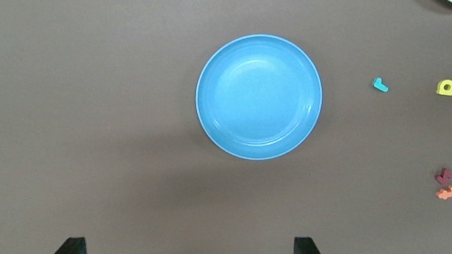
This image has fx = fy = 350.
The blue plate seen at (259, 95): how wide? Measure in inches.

7.7

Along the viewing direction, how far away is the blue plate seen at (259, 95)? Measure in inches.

22.2

